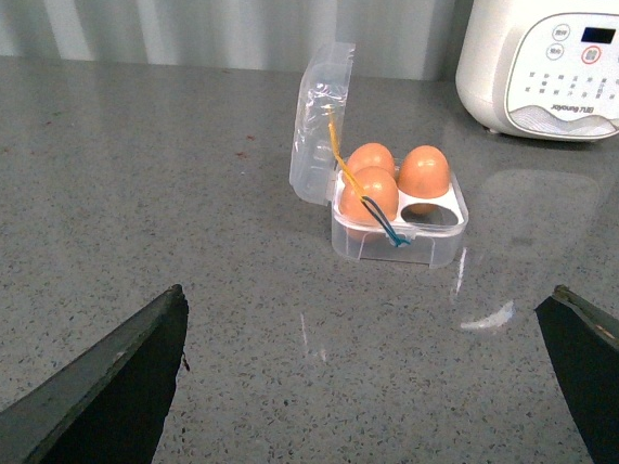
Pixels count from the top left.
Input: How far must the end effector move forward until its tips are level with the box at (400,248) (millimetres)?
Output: About 179mm along the axis.
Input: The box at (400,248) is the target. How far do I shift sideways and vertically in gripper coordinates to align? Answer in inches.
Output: You'd move 1.8in to the right and 4.4in down.
